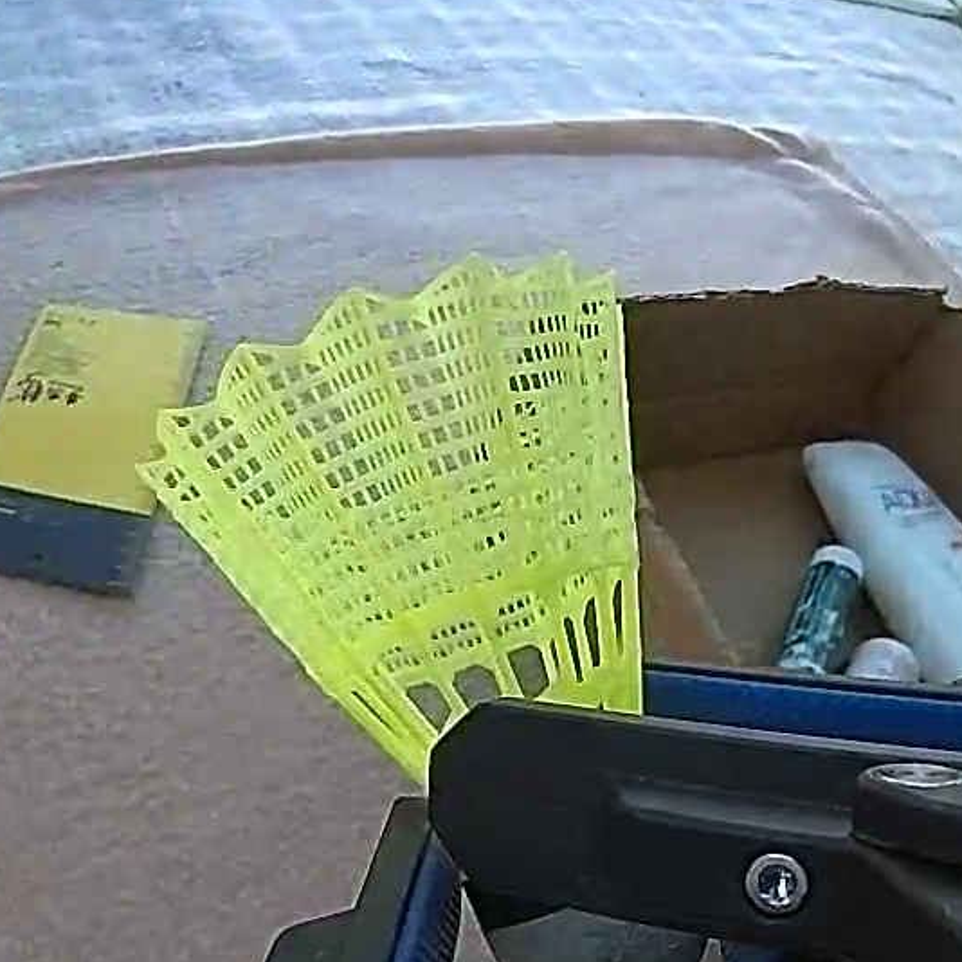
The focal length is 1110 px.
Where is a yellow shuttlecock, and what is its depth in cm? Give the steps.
Pixel: (406, 487)
Edges: (232, 584), (629, 458)
Apparent size = sqrt((629 - 232)^2 + (584 - 458)^2) = 417 px
Real size ≈ 4.4 cm
Distance from the camera = focal length * real size / apparent size = 1110 * 4.4 / 417 = 11.7 cm
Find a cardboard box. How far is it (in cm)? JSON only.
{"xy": [737, 381], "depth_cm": 32.4}
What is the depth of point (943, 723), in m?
0.117
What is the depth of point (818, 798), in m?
0.087
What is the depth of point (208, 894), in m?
0.211
